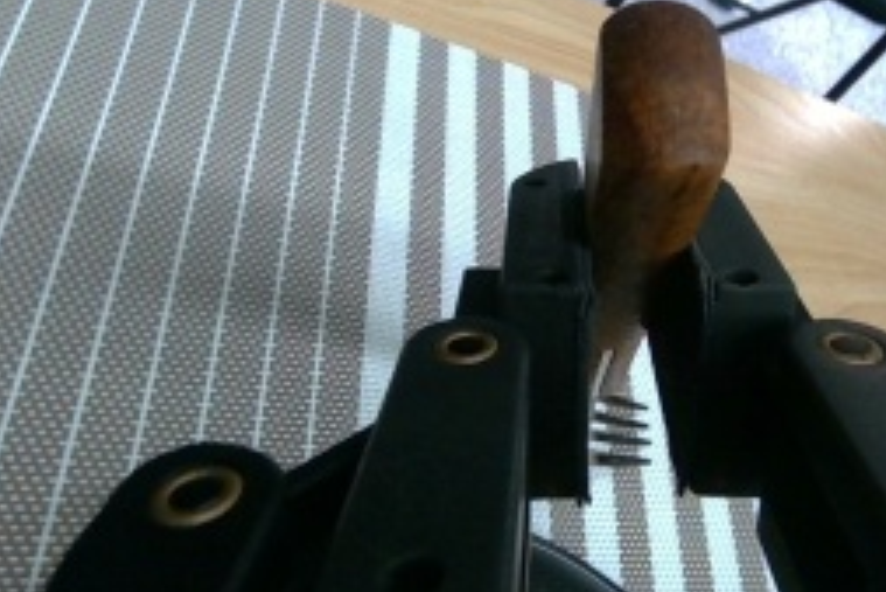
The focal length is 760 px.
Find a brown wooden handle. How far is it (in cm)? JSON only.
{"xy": [660, 106], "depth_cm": 7.4}
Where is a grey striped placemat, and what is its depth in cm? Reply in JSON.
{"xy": [159, 169], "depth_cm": 20.0}
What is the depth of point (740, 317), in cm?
7.7
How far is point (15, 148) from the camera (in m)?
0.183
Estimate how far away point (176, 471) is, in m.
0.058
